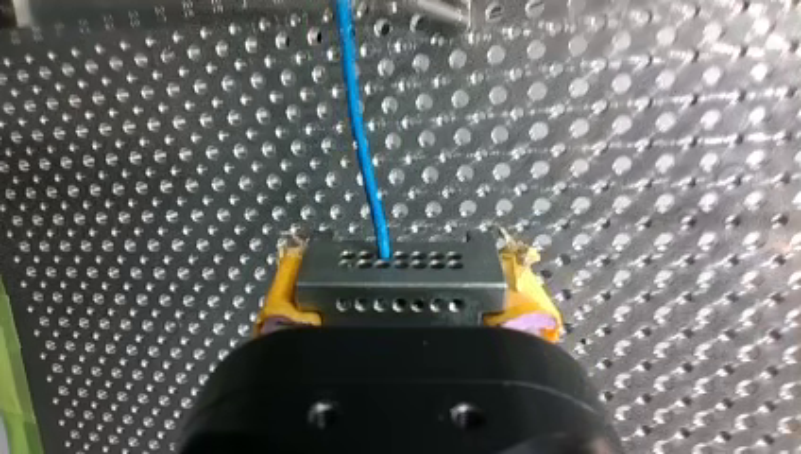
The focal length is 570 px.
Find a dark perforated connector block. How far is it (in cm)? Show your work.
Pixel: (431, 288)
Edges: (297, 279), (503, 279)
Span in the image = 503 - 297 = 206 px
Actual span ≈ 4.1 cm
Depth = focal length × actual span / span in the image = 570 × 4.1 / 206 = 11.3 cm
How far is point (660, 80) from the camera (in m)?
0.27
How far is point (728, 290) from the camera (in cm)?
28.6
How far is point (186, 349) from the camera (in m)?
0.41
